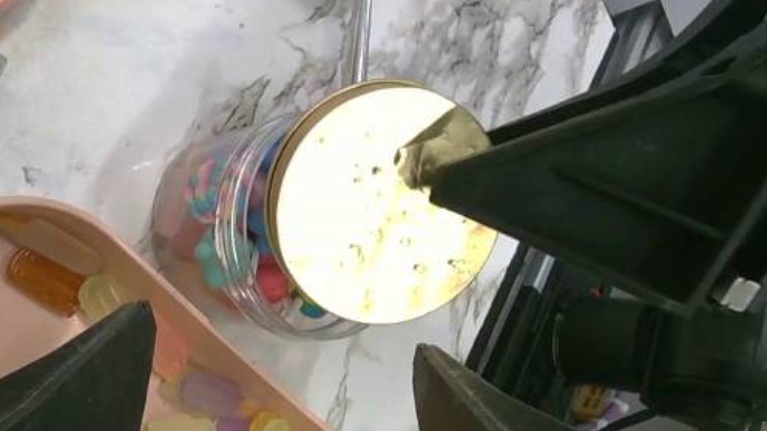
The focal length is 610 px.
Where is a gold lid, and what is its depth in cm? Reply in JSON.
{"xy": [360, 241], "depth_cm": 19.0}
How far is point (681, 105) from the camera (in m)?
0.162
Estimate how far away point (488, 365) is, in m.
0.402
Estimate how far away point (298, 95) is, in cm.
28.3
